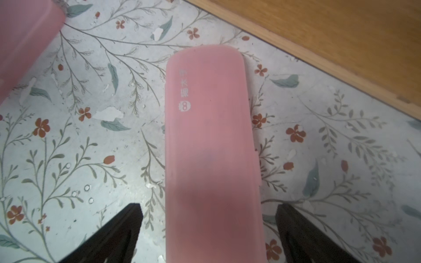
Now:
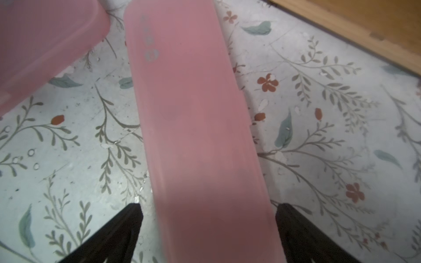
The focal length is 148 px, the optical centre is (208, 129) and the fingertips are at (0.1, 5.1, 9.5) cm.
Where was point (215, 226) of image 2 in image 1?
out of view
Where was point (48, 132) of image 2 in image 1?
[101, 170]
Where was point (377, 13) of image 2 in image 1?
[403, 76]
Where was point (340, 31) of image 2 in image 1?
[366, 90]
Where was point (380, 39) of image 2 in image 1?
[407, 102]
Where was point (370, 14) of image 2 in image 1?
[396, 77]
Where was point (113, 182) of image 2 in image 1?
[155, 220]
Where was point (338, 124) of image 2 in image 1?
[364, 177]
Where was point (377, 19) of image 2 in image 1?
[403, 82]
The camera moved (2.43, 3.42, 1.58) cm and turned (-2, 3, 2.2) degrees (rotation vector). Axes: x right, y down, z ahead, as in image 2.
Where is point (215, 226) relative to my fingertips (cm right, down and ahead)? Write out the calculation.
In image 1: out of view, so can't triangulate
Depth by eye ~ 10.9 cm
Right of the camera ~ 0.5 cm
Down from the camera ~ 6.6 cm
From the fingertips = (right, down, depth) - fingertips = (0.5, 6.6, 10.9) - (0.1, 5.1, 9.5) = (0.4, 1.5, 1.4) cm
Between the fingers? no
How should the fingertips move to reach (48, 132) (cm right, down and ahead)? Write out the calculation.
In image 1: (101, 170)
Lens distortion: small
Corrected for the turn = (101, 170) rotated by (2, -3, -2.2) degrees = (91, 170)
Parallax in x = 91 - 48 = 43 px
Pixels from centre = 91 - 208 = -117 px
Depth = (focal length * move right - pixels from centre * move ahead) / parallax = (148 * 2.43 - (-117) * 1.58) / 43 = (359.64 - (-184.86)) / 43 = 544.5 / 43 = 12.7 cm
Right of the camera = (x - centre x) * depth / focal length = (48 - 208) * 12.7 / 148 = -13.7 cm
Down from the camera = (y - centre y) * depth / focal length = (132 - 129) * 12.7 / 148 = 0.3 cm
From the fingertips = (right, down, depth) - fingertips = (-13.7, 0.3, 12.7) - (0.1, 5.1, 9.5) = (-13.8, -4.8, 3.2) cm
Between the fingers? no
